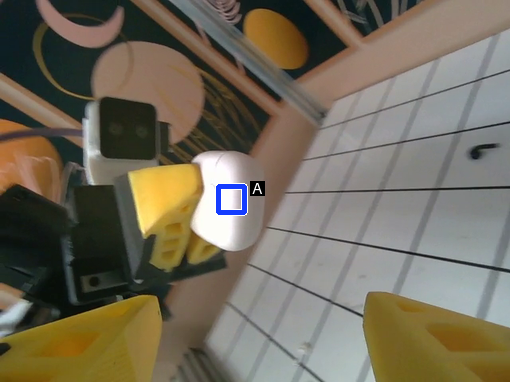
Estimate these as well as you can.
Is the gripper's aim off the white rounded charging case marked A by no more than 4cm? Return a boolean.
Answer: True
